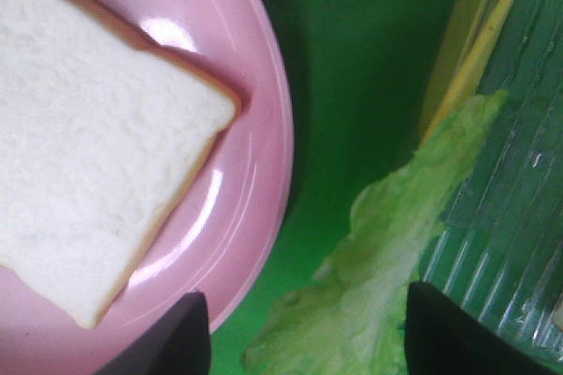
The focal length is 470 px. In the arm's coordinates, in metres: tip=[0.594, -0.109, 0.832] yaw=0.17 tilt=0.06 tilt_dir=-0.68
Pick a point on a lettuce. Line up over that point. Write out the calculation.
Lettuce: at (375, 301)
Going straight down, the gripper lands at: (301, 320)
Gap right in the picture ≈ 0.026 m
Gap up in the picture ≈ -0.010 m (measured in the arm's xy plane; from this camera angle, the point appears above the landing spot)
Picture right, in the arm's axes = (cos(yaw), sin(yaw)) = (cos(0.17), sin(0.17)) = (0.986, 0.169)
Picture up, in the arm's axes = (-sin(yaw), cos(yaw)) = (-0.169, 0.986)
Move = gap right * picture right + gap up * picture up = 0.026 * (0.986, 0.169) + (-0.010) * (-0.169, 0.986) = (0.027, -0.005) m
Target = tip + move = (0.594, -0.109) + (0.027, -0.005) = (0.621, -0.114) m
Length of the move = sqrt(0.027^2 + (-0.005)^2) = 0.027 m
Lined up already (within 0.02 m)? 0.027 >= 0.02, so no
